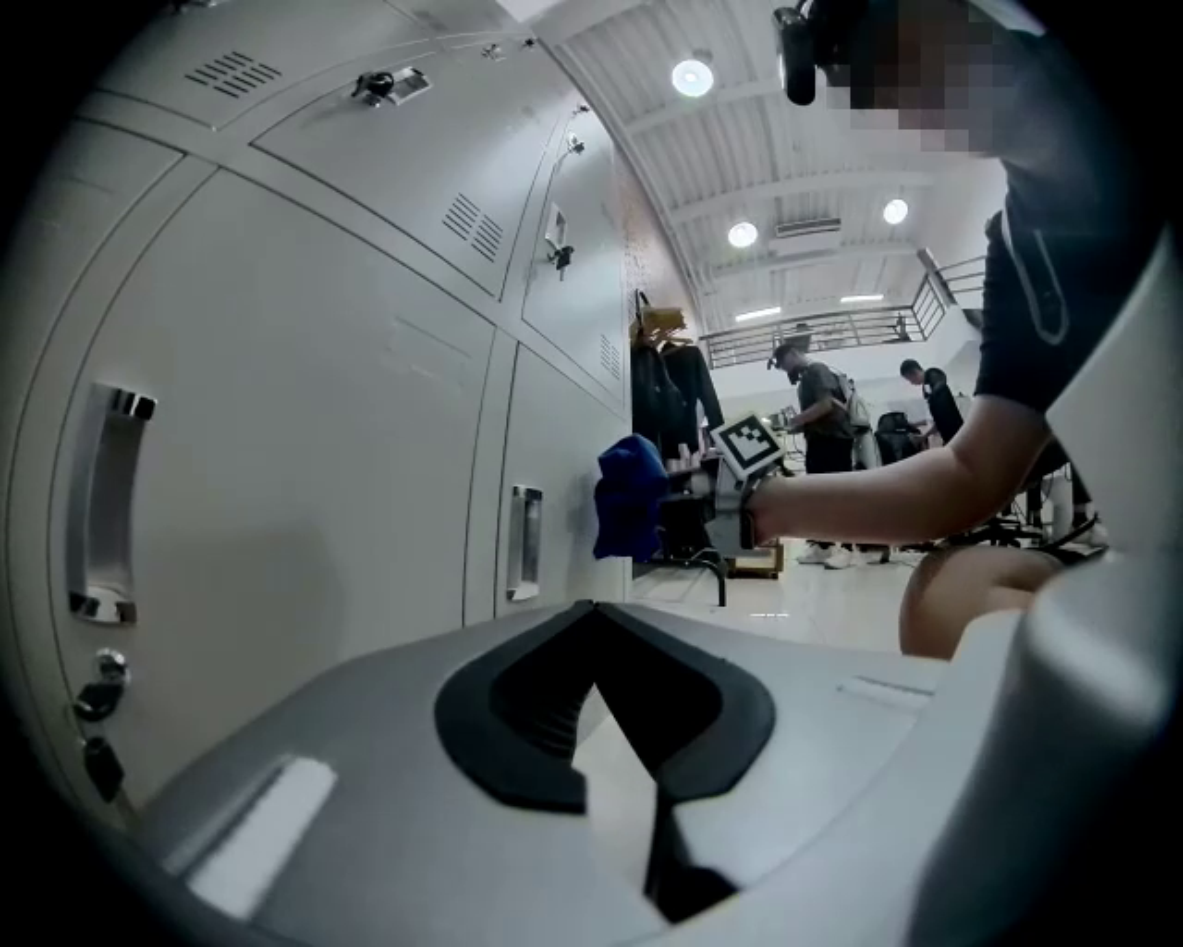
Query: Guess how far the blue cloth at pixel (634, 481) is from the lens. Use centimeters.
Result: 30.9 centimeters
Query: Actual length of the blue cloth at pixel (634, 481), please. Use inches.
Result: 5.7 inches
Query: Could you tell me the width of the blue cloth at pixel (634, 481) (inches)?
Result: 2.9 inches
